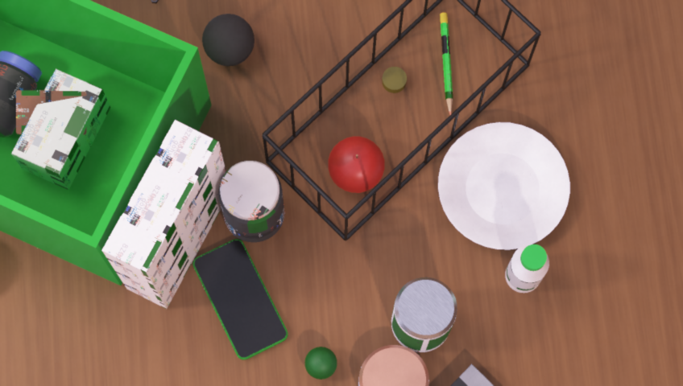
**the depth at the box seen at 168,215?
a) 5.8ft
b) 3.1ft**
a)

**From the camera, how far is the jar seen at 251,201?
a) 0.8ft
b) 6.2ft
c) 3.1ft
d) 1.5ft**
b)

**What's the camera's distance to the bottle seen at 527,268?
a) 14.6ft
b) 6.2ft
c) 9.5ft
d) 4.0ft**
b)

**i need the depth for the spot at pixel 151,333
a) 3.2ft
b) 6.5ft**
b)

